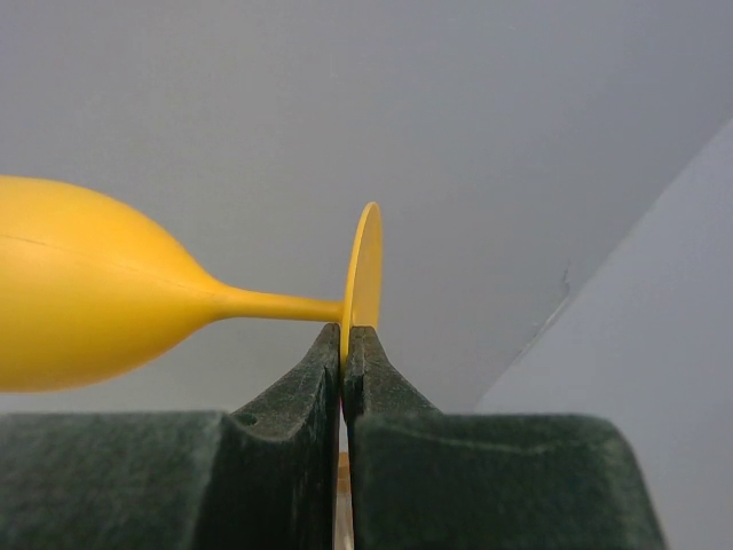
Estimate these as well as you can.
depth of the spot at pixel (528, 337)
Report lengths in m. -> 0.493 meters
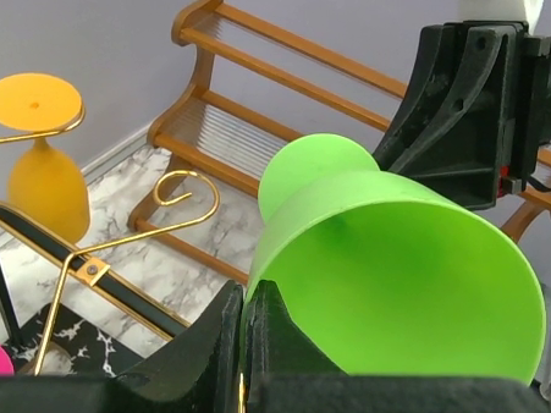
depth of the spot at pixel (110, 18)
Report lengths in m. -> 0.676 meters
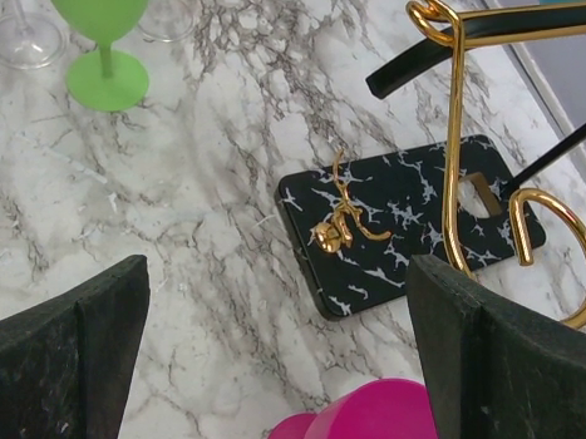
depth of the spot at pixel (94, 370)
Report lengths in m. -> 0.108 meters
